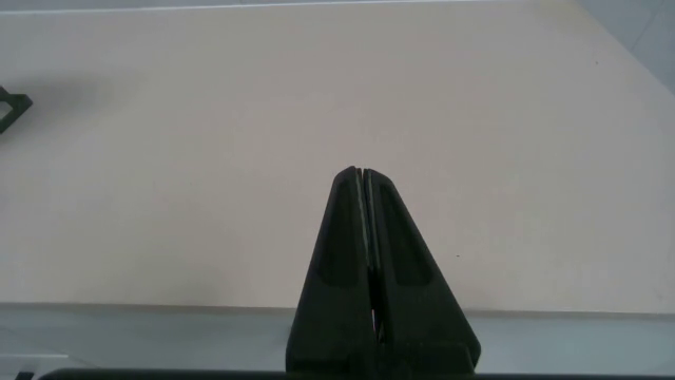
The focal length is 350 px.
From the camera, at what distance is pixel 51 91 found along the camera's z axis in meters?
0.45

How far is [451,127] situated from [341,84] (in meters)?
0.15

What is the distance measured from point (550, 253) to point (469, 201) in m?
0.08

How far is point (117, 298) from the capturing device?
0.27 meters

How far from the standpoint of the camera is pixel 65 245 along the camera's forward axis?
11.91 inches

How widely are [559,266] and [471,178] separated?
10.6 cm

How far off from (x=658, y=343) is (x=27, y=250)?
1.715ft

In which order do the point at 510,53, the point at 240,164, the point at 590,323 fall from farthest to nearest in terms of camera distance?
the point at 510,53 > the point at 240,164 > the point at 590,323

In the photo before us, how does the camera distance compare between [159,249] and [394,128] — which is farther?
[394,128]

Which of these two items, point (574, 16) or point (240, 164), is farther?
point (574, 16)

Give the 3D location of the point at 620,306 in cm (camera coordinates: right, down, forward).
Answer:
(21.4, 8.8, 25.5)

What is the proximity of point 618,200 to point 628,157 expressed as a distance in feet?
0.20

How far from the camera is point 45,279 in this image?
28.4 cm

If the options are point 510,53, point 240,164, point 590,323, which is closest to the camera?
point 590,323

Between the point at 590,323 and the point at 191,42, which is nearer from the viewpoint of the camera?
the point at 590,323

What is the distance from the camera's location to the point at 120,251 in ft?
0.97

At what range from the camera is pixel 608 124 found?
0.38 meters

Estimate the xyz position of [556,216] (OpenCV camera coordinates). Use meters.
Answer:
(0.199, 0.026, 0.307)

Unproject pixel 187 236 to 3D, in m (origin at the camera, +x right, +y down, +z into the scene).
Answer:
(-0.130, 0.043, 0.306)

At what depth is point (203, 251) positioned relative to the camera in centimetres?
29.7

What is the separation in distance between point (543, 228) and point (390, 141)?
0.545 ft

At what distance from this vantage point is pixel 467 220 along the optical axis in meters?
0.31

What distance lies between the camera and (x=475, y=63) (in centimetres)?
46.0
